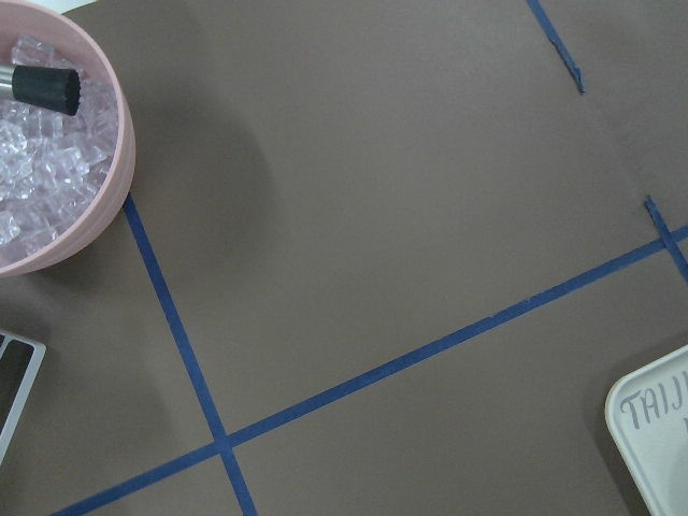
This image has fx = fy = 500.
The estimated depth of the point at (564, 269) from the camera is 411mm.
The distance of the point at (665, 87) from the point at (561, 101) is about 97mm.
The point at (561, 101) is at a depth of 436mm.
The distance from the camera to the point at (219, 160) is 417mm.
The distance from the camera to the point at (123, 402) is 385mm.
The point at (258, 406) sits 387mm from the camera.
